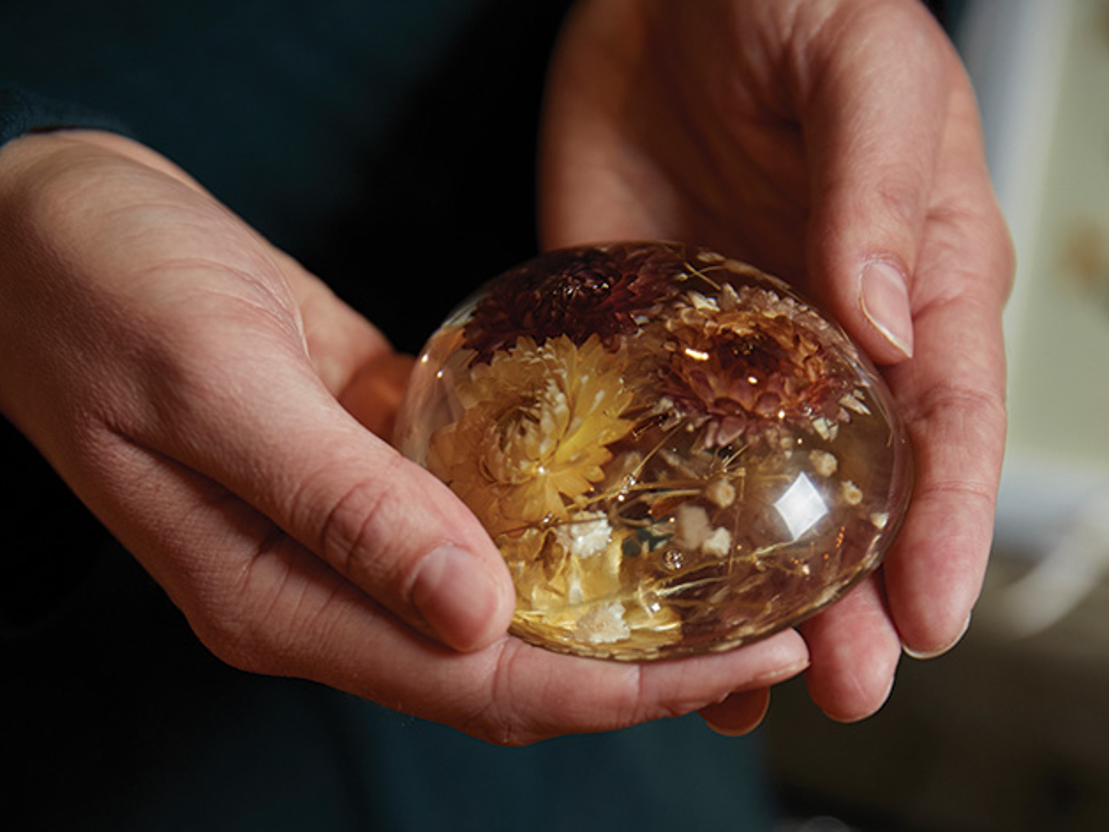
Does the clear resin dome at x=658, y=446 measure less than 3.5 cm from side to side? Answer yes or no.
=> no
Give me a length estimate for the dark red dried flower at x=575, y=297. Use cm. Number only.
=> 4
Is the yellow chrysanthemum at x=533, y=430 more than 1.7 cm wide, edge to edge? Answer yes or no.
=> yes
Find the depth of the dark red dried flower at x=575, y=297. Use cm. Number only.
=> 28
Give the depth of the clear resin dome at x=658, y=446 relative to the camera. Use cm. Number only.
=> 26
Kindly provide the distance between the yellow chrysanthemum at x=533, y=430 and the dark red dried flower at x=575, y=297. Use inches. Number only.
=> 1
